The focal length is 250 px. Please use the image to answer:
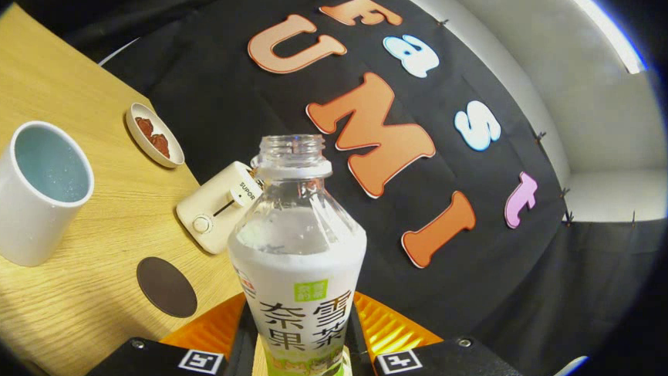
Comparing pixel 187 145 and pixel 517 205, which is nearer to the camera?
pixel 187 145

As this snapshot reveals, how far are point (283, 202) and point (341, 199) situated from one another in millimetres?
615

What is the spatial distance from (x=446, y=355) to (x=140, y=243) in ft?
1.063

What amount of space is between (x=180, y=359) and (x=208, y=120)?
2.521ft

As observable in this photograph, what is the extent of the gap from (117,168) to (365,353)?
1.348 ft

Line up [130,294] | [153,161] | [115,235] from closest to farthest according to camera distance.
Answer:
1. [130,294]
2. [115,235]
3. [153,161]

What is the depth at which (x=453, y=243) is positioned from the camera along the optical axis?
0.755 metres

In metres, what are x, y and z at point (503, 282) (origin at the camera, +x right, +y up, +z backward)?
(0.707, -0.434, -0.788)

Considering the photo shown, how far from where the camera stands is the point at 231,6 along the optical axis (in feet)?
2.459

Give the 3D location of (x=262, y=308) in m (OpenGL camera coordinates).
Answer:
(-0.028, -0.058, -0.092)

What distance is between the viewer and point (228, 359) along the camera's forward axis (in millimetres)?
67

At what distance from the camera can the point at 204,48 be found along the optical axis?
706mm

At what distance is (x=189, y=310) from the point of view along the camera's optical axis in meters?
0.223

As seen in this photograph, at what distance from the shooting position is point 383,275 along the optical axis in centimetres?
70.4

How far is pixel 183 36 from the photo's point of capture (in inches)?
27.32

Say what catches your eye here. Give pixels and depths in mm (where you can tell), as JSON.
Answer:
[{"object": "small cream toaster", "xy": [216, 207], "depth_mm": 375}, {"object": "wooden table", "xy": [59, 301]}, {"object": "dark round coaster", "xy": [166, 286], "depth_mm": 221}, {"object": "small dish", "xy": [154, 133]}, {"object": "white mug", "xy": [27, 193]}, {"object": "juice bottle", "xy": [298, 263], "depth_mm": 81}]

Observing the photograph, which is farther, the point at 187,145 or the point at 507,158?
the point at 507,158

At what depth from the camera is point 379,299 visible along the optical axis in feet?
2.280
